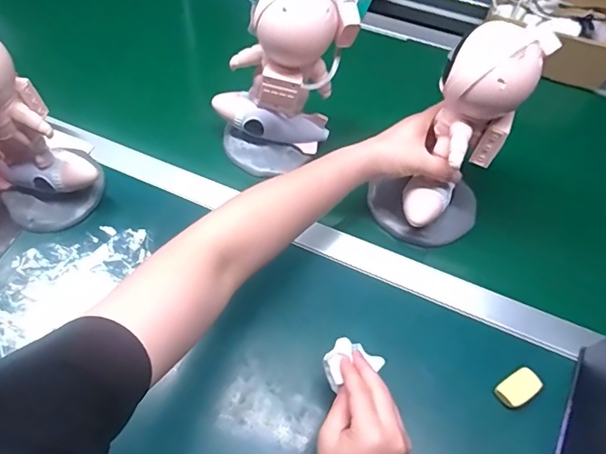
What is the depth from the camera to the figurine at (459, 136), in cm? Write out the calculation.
Edges: (544, 22), (406, 242)
Actual span across the line of sight ≈ 27.9 cm
Span in the image = √((544 − 406)² + (242 − 22)²) = 260 px
Focal length ≈ 460 px
Depth = focal length × actual span ÷ span in the image = 460 × 27.9 ÷ 260 = 49.4 cm
